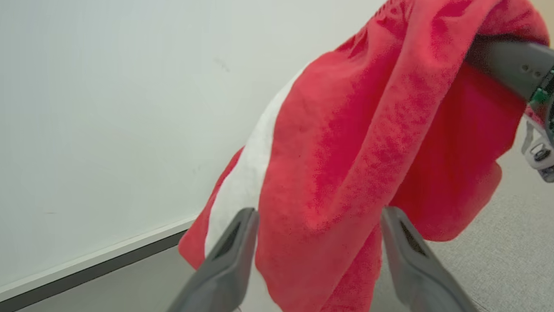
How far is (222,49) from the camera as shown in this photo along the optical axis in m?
0.654

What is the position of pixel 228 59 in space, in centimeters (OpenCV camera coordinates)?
(-9.8, -19.8, 67.1)

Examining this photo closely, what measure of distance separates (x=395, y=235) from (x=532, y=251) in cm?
43.9

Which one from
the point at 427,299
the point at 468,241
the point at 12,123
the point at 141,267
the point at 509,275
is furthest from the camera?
the point at 141,267

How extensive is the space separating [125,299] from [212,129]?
0.421m

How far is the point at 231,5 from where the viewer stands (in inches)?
24.76

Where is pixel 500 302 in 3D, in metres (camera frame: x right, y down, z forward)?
(0.274, 0.178, 0.325)

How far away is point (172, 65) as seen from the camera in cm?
61.0

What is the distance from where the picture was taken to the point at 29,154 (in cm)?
53.1

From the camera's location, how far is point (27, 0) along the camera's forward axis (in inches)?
18.11

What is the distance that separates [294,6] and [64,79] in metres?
0.467

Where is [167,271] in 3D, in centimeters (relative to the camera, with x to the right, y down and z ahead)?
(-26.5, 28.1, 74.3)

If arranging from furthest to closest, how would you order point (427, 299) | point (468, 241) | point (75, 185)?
point (75, 185), point (468, 241), point (427, 299)

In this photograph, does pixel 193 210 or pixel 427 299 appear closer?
pixel 427 299

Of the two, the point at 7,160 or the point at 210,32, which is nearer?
the point at 7,160

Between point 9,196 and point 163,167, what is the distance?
0.254 metres

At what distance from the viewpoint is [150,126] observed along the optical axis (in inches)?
24.92

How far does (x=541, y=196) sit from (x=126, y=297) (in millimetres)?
851

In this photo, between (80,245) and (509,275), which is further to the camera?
(80,245)

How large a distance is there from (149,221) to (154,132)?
215 millimetres

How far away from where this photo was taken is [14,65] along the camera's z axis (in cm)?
47.8

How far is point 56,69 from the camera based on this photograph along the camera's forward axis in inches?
20.10

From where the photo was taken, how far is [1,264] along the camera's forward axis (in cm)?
56.5
